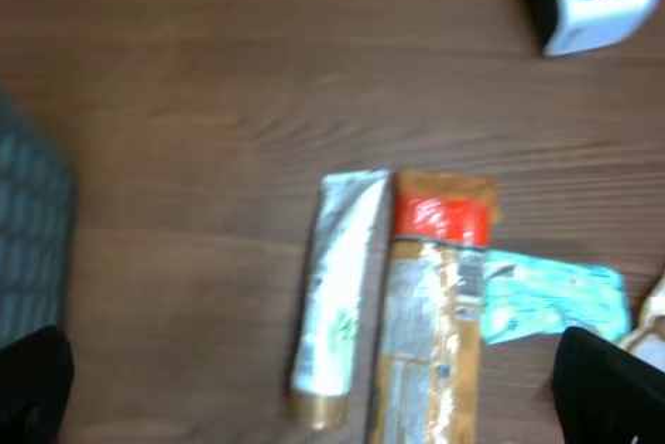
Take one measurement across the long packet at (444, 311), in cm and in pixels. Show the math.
Actual size ≈ 8.0 cm
Opposite edges: (384, 305), (480, 315)
Apparent size = √((480 - 384)² + (315 - 305)²) = 97 px
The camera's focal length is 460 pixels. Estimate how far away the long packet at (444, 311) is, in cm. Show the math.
Depth = focal length · actual size / apparent size = 460 · 8.0 / 97 = 37.9 cm
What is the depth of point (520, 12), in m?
0.493
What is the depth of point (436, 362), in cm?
36.9
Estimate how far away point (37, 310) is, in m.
0.355
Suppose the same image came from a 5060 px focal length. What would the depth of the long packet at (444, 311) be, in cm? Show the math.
Depth = focal length · actual size / apparent size = 5060 · 8.0 / 97 = 417.3 cm
